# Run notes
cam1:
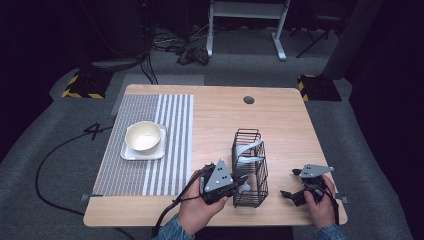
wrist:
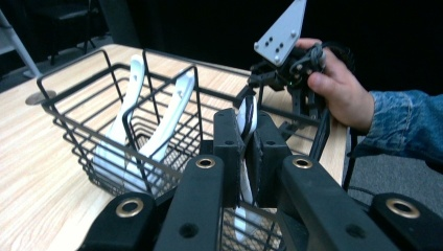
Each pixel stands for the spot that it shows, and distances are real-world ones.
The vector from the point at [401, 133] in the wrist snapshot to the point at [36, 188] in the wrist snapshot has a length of 18.2 inches.
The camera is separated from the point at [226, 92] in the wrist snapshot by 16.4 inches.
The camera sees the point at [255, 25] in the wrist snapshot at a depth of 37.5 inches.
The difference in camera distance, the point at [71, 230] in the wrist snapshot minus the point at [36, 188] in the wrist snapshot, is -1.5 inches.
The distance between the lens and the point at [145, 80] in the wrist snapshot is 17.5 inches.
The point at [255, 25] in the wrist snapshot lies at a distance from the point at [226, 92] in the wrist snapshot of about 26.0 inches.
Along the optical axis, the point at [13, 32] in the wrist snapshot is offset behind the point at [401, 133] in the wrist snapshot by 50.0 inches.
